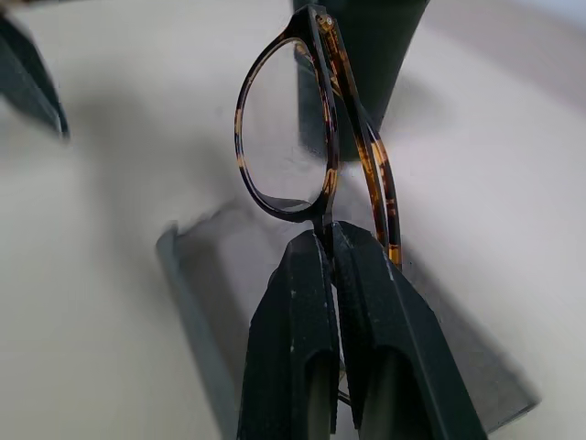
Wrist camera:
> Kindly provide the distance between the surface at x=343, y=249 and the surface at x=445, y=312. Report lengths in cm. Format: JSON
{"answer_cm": 13.4}
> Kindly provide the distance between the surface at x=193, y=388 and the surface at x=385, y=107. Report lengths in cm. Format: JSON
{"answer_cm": 21.8}
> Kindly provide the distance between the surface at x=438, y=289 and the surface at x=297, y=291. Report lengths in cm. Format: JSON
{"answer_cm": 15.2}
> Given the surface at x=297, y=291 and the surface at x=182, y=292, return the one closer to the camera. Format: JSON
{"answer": "surface at x=297, y=291"}
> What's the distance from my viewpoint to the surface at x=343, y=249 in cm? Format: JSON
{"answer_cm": 8.0}
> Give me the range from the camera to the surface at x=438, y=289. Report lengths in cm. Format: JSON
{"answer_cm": 19.5}
